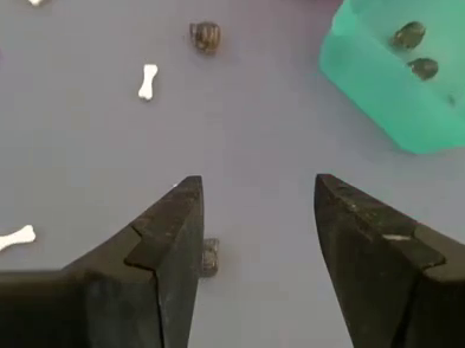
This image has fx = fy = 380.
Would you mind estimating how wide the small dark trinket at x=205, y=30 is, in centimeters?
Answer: I'd put it at 2.1 cm.
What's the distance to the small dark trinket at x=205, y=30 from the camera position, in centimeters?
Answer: Roughly 27.4 cm from the viewpoint.
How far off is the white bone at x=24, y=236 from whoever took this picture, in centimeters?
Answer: Its depth is about 21.5 cm.
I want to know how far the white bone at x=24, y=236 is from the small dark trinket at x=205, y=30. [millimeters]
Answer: Around 175 mm, point to point.
